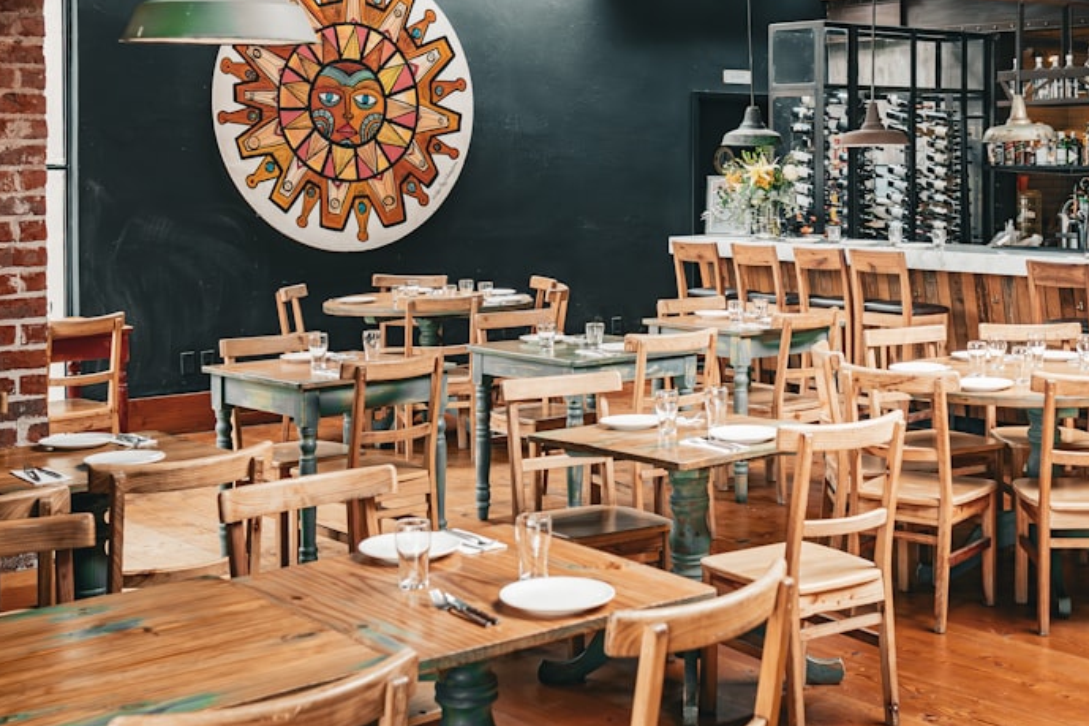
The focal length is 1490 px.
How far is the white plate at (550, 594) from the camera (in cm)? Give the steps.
Edges: (498, 596), (614, 596)
True size ≈ 22.4 cm
Size in pixels = 614 - 498 = 116 px
Distance from the camera = focal length × true size / size in pixels = 1490 × 22.4 / 116 = 287.7 cm
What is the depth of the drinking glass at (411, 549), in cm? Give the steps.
Edges: (413, 516), (413, 591)
True size ≈ 14.8 cm
Size in pixels = 591 - 516 = 75 px
Distance from the camera = focal length × true size / size in pixels = 1490 × 14.8 / 75 = 294.0 cm
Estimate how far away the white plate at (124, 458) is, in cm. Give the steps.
Edges: (84, 459), (166, 456)
True size ≈ 24.0 cm
Size in pixels = √((166 - 84)² + (459 - 456)²) = 82 px
Distance from the camera = focal length × true size / size in pixels = 1490 × 24.0 / 82 = 436.1 cm
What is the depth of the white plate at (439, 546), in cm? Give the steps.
Edges: (357, 550), (459, 545)
True size ≈ 22.4 cm
Size in pixels = √((459 - 357)² + (550 - 545)²) = 102 px
Distance from the camera = focal length × true size / size in pixels = 1490 × 22.4 / 102 = 327.2 cm
